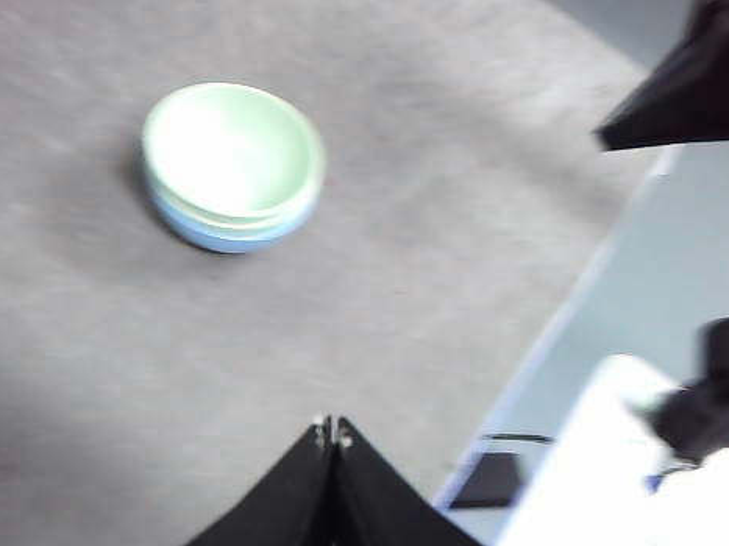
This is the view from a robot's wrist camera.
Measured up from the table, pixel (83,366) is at 0 millimetres.
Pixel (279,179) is 35 millimetres above the table.
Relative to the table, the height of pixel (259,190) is 27 millimetres.
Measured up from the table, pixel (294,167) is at 45 millimetres.
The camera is 514 millimetres above the table.
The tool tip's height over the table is 391 millimetres.
